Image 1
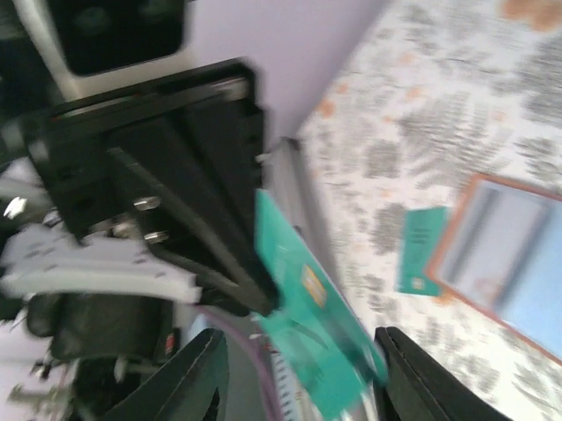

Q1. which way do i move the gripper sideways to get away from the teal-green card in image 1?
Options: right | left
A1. left

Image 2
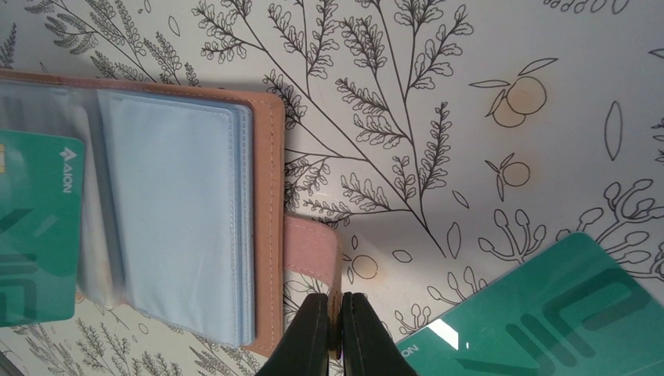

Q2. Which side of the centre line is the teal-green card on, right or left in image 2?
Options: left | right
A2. left

